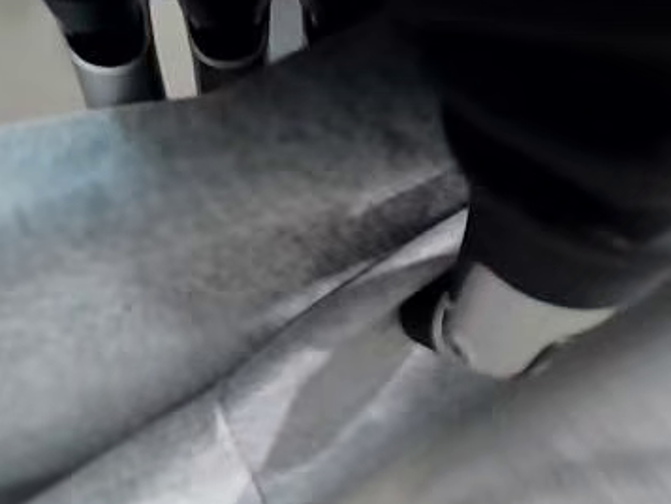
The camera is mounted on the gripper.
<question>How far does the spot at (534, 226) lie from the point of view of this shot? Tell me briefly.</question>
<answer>The spot at (534, 226) sits about 6.3 centimeters away.</answer>
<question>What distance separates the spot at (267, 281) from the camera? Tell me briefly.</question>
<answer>About 12.8 centimeters from the camera.</answer>
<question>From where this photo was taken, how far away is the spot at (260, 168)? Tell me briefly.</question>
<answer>It's about 13.0 centimeters away.</answer>
